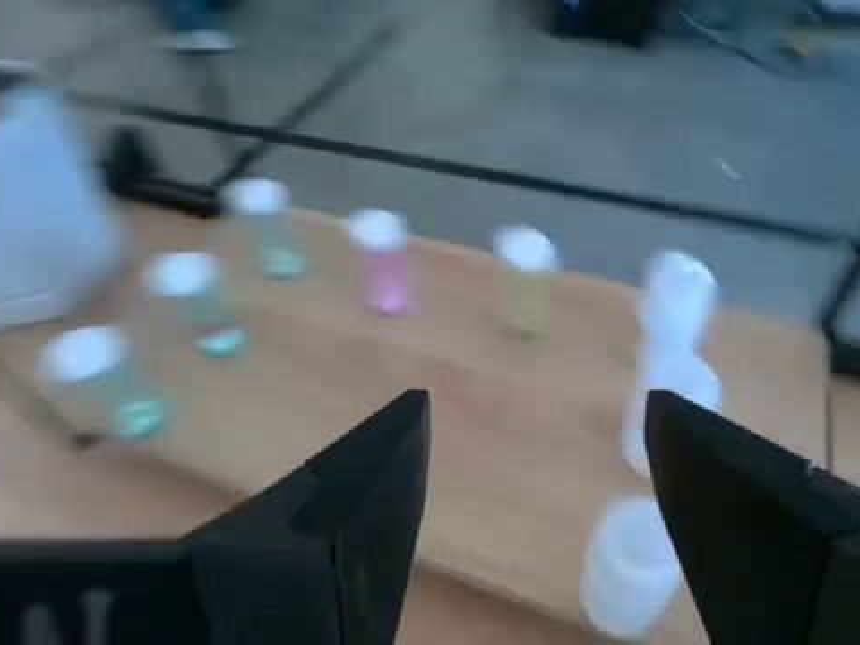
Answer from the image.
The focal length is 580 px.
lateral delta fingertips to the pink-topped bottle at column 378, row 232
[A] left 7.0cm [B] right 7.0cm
A
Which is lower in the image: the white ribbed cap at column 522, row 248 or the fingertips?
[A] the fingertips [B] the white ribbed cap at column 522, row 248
A
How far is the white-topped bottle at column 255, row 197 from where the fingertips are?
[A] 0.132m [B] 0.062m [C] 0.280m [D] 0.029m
C
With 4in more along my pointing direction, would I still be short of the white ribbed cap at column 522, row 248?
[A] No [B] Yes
B
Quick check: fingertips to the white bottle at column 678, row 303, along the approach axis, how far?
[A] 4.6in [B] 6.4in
B
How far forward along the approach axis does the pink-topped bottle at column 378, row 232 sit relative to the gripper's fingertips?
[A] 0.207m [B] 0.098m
A
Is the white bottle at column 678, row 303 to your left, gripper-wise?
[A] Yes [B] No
B
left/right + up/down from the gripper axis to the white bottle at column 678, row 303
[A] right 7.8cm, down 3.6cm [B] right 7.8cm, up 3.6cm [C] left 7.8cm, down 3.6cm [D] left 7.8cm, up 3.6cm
A
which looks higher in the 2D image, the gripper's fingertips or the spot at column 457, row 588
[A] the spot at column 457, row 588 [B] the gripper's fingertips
B
